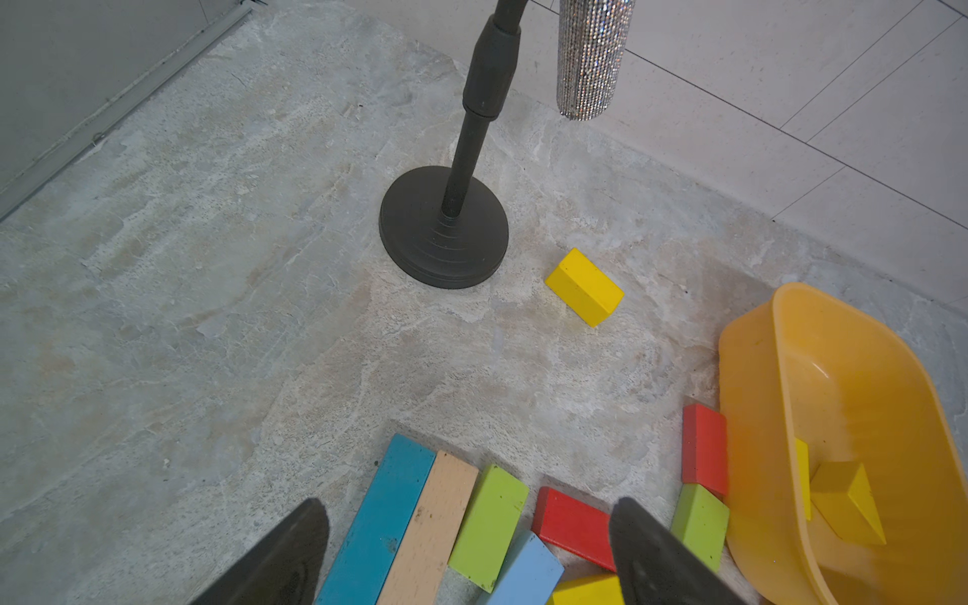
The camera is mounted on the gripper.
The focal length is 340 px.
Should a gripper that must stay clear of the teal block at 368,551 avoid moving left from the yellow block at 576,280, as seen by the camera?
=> yes
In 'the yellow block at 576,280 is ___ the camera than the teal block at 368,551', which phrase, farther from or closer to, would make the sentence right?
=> farther from
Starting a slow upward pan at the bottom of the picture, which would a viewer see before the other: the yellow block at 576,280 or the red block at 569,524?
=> the red block
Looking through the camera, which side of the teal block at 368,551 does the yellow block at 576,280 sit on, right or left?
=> right
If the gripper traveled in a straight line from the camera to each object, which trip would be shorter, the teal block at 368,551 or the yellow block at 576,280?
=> the teal block
